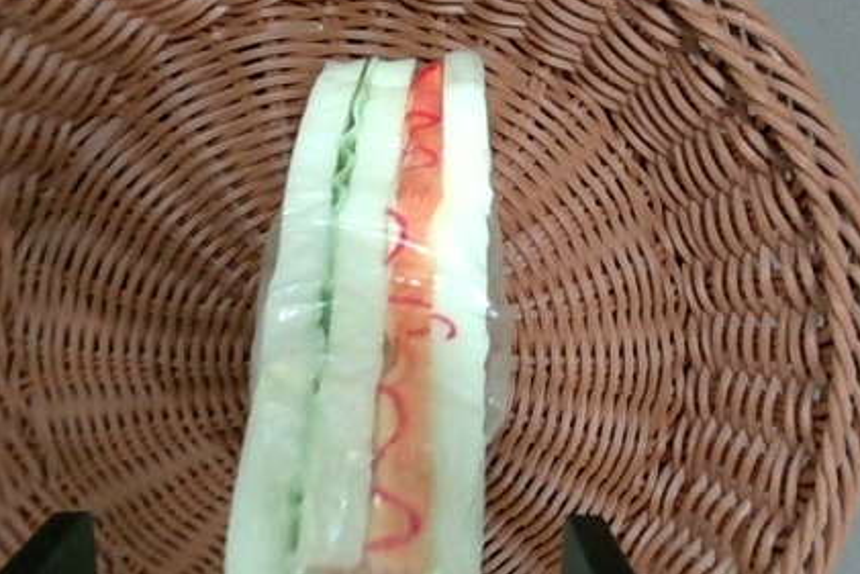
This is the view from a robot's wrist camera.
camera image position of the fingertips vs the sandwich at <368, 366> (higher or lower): Lower.
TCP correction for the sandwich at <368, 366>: Right 0.007 meters, up 0.033 meters.
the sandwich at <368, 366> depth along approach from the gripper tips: 0.005 meters.
